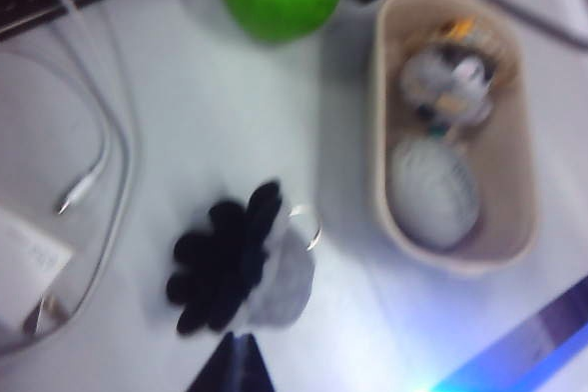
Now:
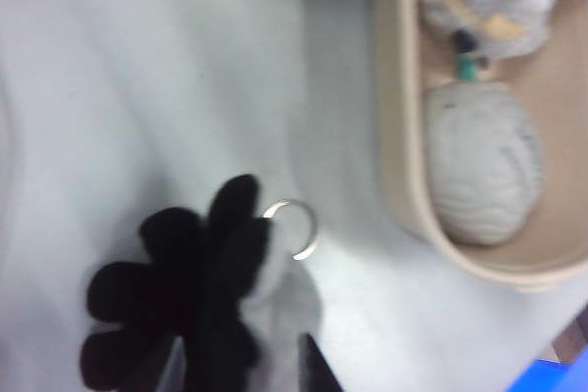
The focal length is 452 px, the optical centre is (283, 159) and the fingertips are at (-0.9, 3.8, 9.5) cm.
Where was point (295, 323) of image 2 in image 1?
[296, 263]
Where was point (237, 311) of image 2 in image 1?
[259, 246]
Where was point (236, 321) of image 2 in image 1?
[259, 252]
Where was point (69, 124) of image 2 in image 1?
[173, 148]
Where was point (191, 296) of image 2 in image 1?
[236, 252]
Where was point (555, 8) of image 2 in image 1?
[489, 94]
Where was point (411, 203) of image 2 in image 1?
[375, 207]
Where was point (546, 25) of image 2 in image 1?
[485, 105]
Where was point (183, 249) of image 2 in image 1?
[234, 223]
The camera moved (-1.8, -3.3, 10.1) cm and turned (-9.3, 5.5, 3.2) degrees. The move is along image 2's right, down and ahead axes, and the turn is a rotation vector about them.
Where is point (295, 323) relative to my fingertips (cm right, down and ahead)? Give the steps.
In image 1: (296, 263)
Lens distortion: small
Without the rotation = (296, 263) rotated by (9.3, -5.5, -3.2) degrees = (256, 188)
Shift in y = 188 - 323 = -135 px
Pixels from centre = 188 - 159 = 29 px
Depth = (focal length · move down - pixels from centre · move ahead) / shift = (452 · (-3.3) - 29 · 10.1) / (-135) = (-1491.6 - 292.9) / (-135) = -1784.5 / (-135) = 13.2 cm
Right of the camera = (x - centre x) · depth / focal length = (295 - 283) · 13.2 / 452 = 0.4 cm
Down from the camera = (y - centre y) · depth / focal length = (323 - 159) · 13.2 / 452 = 4.8 cm
Offset = (right, down, depth) - fingertips = (0.4, 4.8, 13.2) - (-0.9, 3.8, 9.5) = (1.3, 1.0, 3.7) cm
Between the fingers? no
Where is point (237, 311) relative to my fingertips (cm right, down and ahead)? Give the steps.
In image 1: (259, 246)
Lens distortion: small
Without the rotation = (259, 246) rotated by (9.3, -5.5, -3.2) degrees = (219, 174)
Shift in y = 174 - 311 = -137 px
Pixels from centre = 174 - 159 = 15 px
Depth = (focal length · move down - pixels from centre · move ahead) / shift = (452 · (-3.3) - 15 · 10.1) / (-137) = (-1491.6 - 151.5) / (-137) = -1643.1 / (-137) = 12.0 cm
Right of the camera = (x - centre x) · depth / focal length = (237 - 283) · 12.0 / 452 = -1.2 cm
Down from the camera = (y - centre y) · depth / focal length = (311 - 159) · 12.0 / 452 = 4.0 cm
Offset = (right, down, depth) - fingertips = (-1.2, 4.0, 12.0) - (-0.9, 3.8, 9.5) = (-0.3, 0.2, 2.5) cm
Between the fingers? no
